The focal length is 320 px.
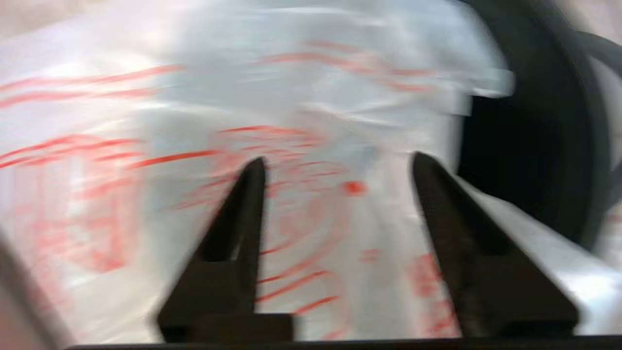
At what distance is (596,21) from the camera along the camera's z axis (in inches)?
15.08
